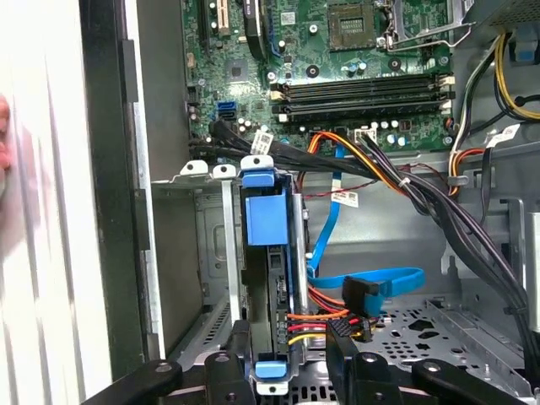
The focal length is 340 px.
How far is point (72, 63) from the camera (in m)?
0.348
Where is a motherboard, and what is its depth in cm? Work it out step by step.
Pixel: (291, 69)
Opposite edges: (187, 76), (451, 76)
Size in pixels = 451 - 187 = 264 px
Actual size ≈ 23.8 cm
Depth = focal length * actual size / size in pixels = 340 * 23.8 / 264 = 30.7 cm
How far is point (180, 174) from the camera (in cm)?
18.0
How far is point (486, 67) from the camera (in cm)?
29.1
